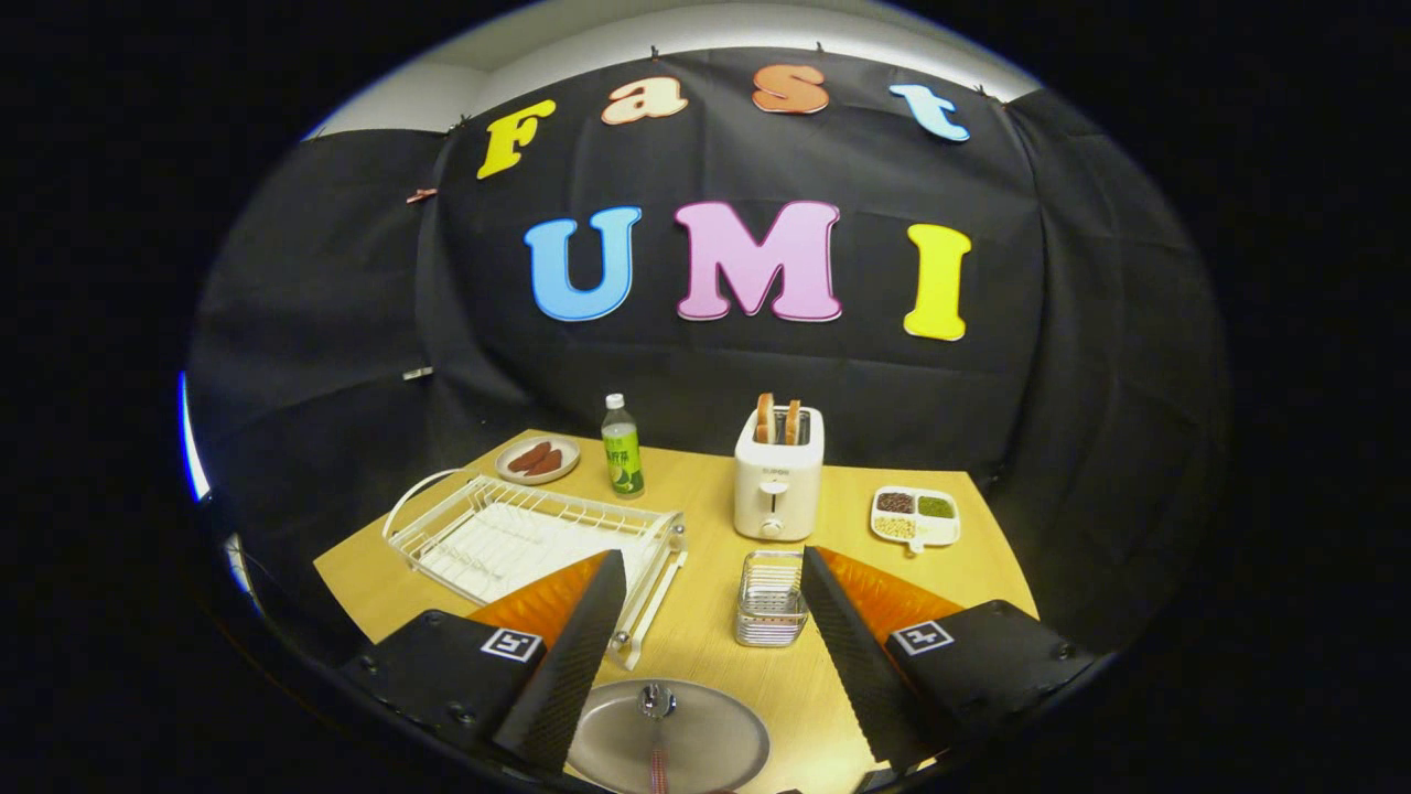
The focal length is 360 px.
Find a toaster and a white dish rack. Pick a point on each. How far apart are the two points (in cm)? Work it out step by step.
Toaster: at (776, 467), depth ≈ 44.7 cm
White dish rack: at (507, 530), depth ≈ 48.7 cm
Offset across the image ≈ 43.8 cm
Depth offset = 48.7 - 44.7 = 4.0 cm
Total distance = √(offset across the image² + depth offset²) = √(43.8² + 4.0²) = 44.0 cm
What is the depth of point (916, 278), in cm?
63.2
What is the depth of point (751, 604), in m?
0.351
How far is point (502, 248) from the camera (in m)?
0.732
